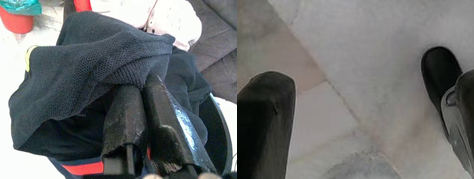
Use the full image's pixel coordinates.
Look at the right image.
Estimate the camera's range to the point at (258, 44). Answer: It's about 26.0 in away.
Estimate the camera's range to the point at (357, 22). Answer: It's about 24.8 in away.
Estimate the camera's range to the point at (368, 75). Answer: It's about 25.3 in away.
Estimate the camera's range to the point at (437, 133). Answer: It's about 25.3 in away.
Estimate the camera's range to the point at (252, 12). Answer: It's about 25.6 in away.
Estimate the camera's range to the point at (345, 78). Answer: It's about 25.6 in away.
